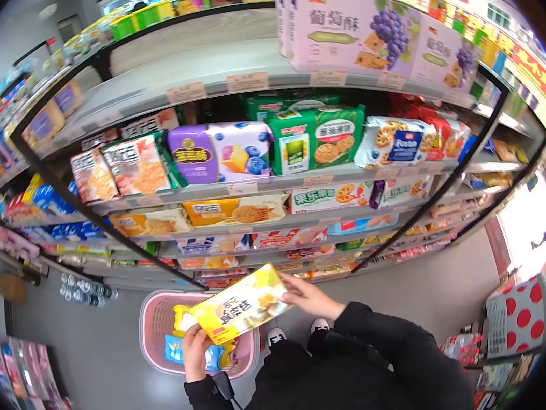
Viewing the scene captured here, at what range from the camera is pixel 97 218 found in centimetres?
39.7

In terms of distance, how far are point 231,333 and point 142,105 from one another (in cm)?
47.2

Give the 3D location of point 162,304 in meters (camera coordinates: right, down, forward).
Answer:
(-0.428, 0.397, 0.673)

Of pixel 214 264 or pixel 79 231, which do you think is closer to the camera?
pixel 79 231

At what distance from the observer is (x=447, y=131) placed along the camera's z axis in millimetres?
333

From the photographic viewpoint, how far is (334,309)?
357 millimetres

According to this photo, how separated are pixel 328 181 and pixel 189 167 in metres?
0.251

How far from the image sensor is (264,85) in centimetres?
25.6

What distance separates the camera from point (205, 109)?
1.454 feet

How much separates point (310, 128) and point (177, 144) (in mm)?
217

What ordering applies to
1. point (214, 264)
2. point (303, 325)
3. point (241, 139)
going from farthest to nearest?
1. point (303, 325)
2. point (214, 264)
3. point (241, 139)

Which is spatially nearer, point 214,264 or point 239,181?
point 239,181

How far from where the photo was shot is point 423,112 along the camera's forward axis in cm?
33.8

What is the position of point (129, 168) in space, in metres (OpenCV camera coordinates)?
(-0.250, -0.063, 0.302)

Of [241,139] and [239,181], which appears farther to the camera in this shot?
[239,181]

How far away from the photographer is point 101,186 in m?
0.316

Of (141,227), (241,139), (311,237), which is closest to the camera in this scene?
(241,139)

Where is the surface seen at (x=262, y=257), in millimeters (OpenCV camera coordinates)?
(-41, 215, 832)

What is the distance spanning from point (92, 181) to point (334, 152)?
48.3 centimetres

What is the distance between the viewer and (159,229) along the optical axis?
0.480m

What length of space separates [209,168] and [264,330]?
119.2cm

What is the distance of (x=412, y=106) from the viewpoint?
35.4 cm

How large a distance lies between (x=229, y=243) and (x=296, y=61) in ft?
1.714
